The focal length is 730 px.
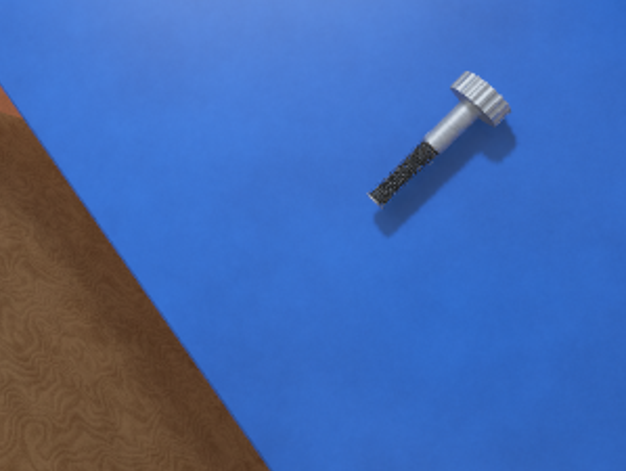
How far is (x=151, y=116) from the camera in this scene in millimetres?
348

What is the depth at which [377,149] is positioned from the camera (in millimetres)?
330

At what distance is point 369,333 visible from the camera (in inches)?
12.99

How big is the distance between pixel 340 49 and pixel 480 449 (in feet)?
0.58

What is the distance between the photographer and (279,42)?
338 millimetres

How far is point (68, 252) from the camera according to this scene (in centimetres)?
86.0

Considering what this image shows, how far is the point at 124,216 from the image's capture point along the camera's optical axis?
350 mm

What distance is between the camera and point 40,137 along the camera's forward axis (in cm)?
35.8

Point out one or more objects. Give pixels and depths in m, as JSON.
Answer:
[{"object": "bolt", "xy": [446, 132], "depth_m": 0.309}]

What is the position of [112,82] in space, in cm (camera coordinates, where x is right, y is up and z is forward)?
(-10.0, 7.6, 35.2)

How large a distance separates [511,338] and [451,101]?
0.10m

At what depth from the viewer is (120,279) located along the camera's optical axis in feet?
3.10

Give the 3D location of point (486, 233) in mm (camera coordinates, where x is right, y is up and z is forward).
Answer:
(70, 2, 322)
